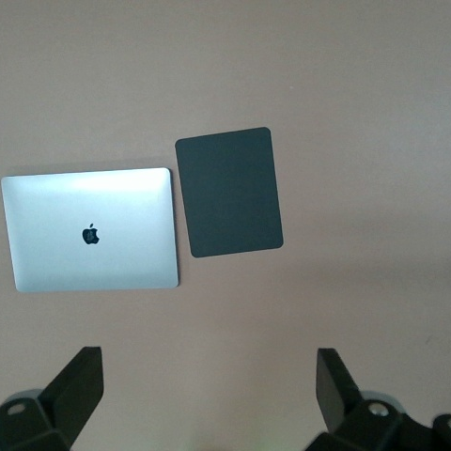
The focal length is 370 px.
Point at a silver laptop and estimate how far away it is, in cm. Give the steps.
Position in the image: (88, 230)
Edges: (9, 236), (174, 227)
Span in the image = √((174 − 9)² + (236 − 227)²) = 165 px
Physical span ≈ 30.4 cm
Depth = focal length × physical span ÷ span in the image = 370 × 30.4 ÷ 165 = 68.2 cm
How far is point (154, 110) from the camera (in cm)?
61.5
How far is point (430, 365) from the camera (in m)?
0.659
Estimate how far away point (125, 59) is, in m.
0.606
